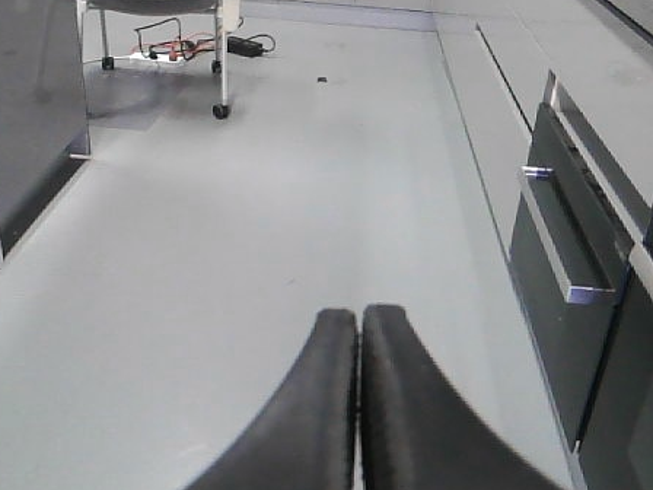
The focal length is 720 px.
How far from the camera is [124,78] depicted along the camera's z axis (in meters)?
2.90

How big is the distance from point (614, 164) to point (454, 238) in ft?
3.07

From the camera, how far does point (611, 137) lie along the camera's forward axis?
3.429ft

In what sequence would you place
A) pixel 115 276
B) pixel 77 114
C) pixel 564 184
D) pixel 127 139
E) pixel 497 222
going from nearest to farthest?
1. pixel 564 184
2. pixel 115 276
3. pixel 497 222
4. pixel 77 114
5. pixel 127 139

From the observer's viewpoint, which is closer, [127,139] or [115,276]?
[115,276]

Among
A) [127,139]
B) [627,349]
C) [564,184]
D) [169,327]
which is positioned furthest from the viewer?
[127,139]

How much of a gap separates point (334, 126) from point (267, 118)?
24.7 cm

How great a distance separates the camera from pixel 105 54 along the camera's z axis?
9.730 feet

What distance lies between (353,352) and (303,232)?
1849 mm

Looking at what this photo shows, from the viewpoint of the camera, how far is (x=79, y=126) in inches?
85.10

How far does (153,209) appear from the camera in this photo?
2.01 m

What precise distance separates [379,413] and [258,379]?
1.40m

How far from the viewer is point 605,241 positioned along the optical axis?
3.448 ft

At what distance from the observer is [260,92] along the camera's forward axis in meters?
2.84

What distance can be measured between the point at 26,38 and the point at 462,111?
1525 mm

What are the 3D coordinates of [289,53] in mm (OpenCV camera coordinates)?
(-175, -894, 3316)

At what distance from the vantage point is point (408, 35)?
3.71 metres

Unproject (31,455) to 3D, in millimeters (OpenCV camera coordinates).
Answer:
(-498, 354, 1287)

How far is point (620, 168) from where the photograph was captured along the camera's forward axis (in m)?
1.01

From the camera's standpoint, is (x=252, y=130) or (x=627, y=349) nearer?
(x=627, y=349)

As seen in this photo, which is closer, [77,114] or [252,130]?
[77,114]

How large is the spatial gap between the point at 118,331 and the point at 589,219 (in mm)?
983

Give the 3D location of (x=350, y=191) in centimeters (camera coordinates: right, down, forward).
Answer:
(7.2, -16.0, 215.9)
